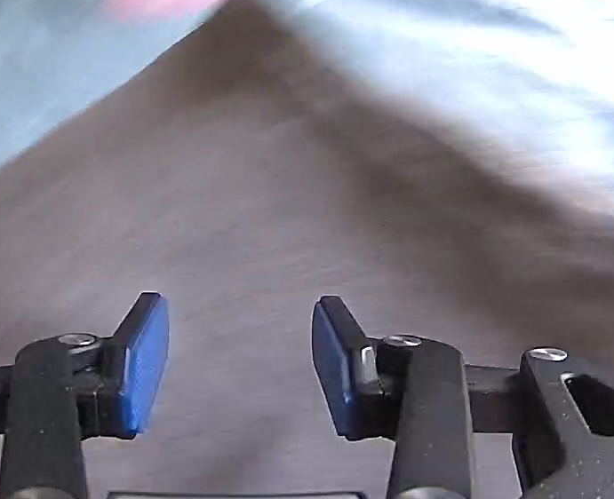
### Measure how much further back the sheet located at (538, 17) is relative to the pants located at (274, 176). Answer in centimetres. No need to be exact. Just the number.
5

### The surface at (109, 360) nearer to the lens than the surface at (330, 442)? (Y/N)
Y

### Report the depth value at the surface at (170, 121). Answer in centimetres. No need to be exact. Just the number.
25

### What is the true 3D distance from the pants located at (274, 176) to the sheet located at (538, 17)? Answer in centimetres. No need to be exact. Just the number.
15

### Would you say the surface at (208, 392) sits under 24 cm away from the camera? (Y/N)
Y

